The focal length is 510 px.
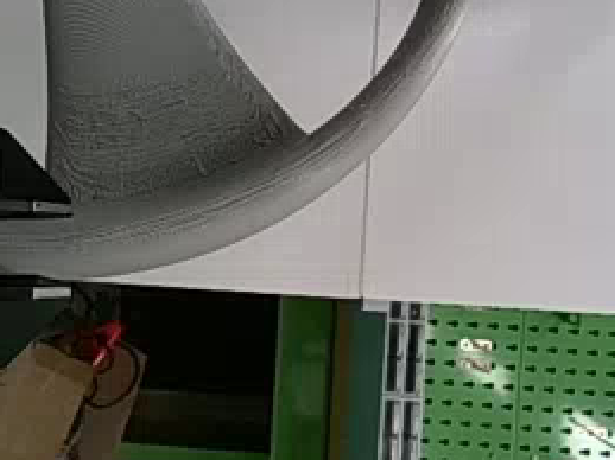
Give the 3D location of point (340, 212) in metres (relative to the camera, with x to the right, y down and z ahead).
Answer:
(0.025, -0.014, 0.408)

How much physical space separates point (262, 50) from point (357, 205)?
0.145 metres

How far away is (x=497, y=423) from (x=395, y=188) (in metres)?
1.080

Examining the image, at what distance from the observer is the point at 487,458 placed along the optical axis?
49.97 inches

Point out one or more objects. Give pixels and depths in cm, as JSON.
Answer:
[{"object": "grey spoked wheel", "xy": [245, 212], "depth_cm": 13.6}, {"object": "cardboard box", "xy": [36, 423], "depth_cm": 70.0}]

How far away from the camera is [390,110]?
0.486 feet

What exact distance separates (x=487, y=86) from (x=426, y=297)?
17.3 centimetres

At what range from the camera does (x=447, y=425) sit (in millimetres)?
1270

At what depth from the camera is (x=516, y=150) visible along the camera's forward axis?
0.413 metres

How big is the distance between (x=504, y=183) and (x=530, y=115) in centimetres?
5.8

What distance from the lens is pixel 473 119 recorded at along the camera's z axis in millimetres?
414

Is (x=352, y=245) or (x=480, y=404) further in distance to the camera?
(x=480, y=404)

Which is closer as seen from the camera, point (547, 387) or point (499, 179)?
point (499, 179)

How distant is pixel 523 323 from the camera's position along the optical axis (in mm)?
1284

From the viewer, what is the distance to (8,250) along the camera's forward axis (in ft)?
0.398

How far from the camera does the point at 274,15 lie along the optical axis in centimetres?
41.3

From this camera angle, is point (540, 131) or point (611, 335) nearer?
point (540, 131)

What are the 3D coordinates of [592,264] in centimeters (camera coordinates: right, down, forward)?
(22.2, 2.7, 41.2)
